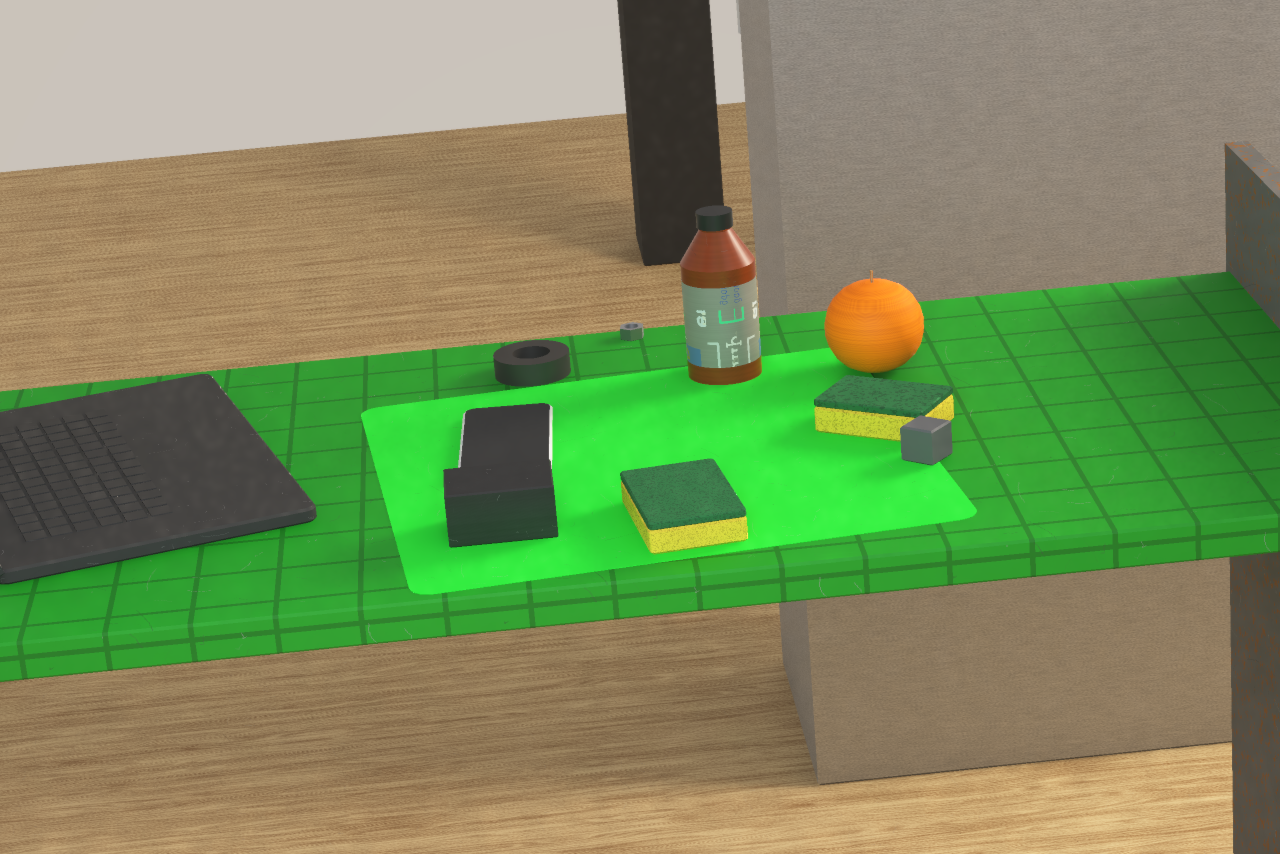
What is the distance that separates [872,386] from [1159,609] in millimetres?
1449

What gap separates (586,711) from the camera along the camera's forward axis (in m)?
4.084

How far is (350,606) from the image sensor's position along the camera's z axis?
216.9 centimetres

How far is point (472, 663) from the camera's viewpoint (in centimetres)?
425.5

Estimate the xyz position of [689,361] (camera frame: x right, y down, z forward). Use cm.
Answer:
(4.1, -5.4, 255.5)

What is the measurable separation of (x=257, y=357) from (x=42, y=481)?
10.411ft

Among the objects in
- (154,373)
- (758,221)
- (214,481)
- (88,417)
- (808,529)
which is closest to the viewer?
(808,529)

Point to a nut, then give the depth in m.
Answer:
(631, 331), 2.663 m

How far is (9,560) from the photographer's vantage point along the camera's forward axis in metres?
2.268

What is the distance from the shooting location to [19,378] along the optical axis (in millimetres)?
5569

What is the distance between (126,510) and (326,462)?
177 millimetres

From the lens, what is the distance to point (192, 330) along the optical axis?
18.882ft

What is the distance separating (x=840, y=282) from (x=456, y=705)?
893 mm

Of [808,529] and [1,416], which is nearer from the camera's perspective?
[808,529]

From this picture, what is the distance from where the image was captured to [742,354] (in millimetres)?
2536

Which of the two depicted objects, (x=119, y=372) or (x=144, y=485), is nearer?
(x=144, y=485)

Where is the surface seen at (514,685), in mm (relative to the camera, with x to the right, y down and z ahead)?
(-169, 349, 4177)

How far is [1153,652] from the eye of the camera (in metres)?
3.801
